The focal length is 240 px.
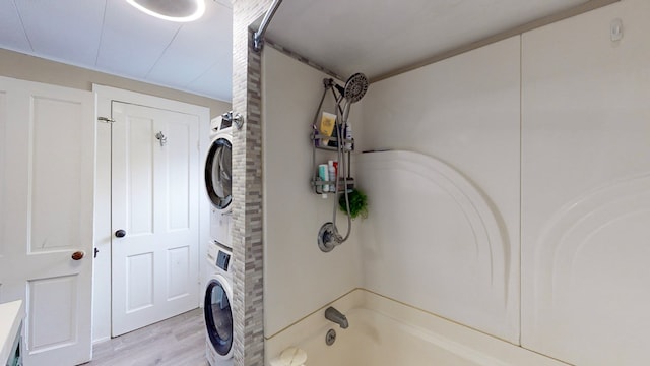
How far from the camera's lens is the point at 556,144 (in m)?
1.07

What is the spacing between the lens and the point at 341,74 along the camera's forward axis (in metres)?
1.61

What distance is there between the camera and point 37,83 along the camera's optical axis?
1.70 m

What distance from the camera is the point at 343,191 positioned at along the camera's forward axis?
5.06ft

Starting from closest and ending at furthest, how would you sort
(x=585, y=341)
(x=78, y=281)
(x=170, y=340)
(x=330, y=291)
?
(x=585, y=341) < (x=330, y=291) < (x=78, y=281) < (x=170, y=340)

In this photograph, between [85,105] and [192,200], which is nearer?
[85,105]

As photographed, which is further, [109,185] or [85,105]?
[109,185]

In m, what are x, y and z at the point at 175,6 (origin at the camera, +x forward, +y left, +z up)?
(1.33, 0.84, 0.99)

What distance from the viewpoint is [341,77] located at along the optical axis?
1.62m

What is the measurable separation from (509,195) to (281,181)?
1152 mm

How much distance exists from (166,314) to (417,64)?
127 inches

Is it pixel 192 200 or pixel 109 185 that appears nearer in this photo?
pixel 109 185

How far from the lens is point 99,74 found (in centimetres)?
212

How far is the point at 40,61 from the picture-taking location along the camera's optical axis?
188 centimetres

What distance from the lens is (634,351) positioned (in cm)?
93

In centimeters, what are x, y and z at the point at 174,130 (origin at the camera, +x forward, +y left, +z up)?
(253, 161, 56)

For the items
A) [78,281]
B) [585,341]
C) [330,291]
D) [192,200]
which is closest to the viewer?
[585,341]

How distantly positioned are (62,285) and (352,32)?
8.79 feet

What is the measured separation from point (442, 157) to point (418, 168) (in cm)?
14

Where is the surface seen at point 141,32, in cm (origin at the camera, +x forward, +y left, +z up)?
(157, 122, 100)

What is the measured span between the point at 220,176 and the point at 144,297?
173 cm

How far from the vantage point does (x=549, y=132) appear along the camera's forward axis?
3.55 feet

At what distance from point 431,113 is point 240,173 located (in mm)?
1155
